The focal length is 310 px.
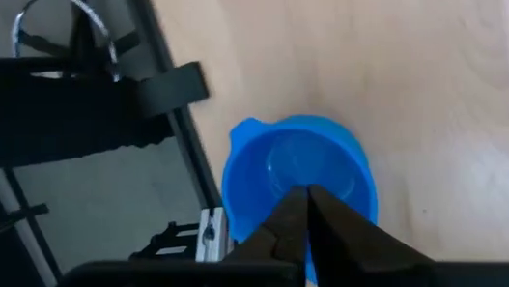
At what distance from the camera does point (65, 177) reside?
4.659ft

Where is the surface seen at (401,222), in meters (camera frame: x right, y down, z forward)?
(0.092, 0.049, 0.188)

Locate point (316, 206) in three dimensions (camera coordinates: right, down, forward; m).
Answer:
(0.017, 0.017, 0.085)

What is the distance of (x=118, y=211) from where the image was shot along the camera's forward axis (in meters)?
1.351

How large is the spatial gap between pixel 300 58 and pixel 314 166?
0.067 metres

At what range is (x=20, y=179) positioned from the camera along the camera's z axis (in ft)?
5.117

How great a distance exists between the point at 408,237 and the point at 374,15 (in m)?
0.134

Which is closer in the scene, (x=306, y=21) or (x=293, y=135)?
(x=306, y=21)

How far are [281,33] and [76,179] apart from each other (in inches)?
57.63

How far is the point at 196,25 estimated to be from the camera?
201 millimetres

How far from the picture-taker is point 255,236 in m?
0.068

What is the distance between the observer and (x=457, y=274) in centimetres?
3.3

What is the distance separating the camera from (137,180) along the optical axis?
1254 millimetres

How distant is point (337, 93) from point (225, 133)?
0.262ft

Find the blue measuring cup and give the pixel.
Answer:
[296, 181]

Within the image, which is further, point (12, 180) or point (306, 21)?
point (12, 180)

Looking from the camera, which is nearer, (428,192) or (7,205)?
(428,192)

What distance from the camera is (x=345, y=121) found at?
18.3 cm
